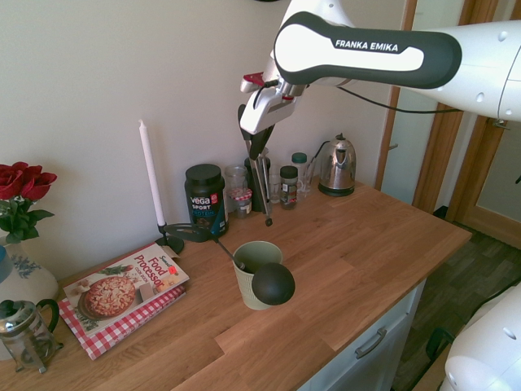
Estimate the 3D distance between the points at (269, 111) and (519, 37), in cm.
37.9
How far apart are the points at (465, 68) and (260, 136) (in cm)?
40.3
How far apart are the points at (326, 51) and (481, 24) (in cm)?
18.2
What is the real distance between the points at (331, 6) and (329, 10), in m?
0.007
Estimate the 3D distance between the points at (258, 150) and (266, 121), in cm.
9.8
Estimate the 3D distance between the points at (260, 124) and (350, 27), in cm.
22.2
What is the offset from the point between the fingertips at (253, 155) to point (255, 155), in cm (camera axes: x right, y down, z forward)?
0.4, 0.1, -1.2
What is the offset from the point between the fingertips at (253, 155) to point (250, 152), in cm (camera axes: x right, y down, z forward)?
-0.7, -0.6, -0.9
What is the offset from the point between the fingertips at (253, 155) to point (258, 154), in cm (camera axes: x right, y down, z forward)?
1.1, -0.2, -1.4
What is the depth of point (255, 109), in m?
0.589
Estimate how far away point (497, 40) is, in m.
0.361
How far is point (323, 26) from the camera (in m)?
0.441
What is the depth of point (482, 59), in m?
0.367
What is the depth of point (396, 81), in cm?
40.5
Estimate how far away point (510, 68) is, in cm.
36.1
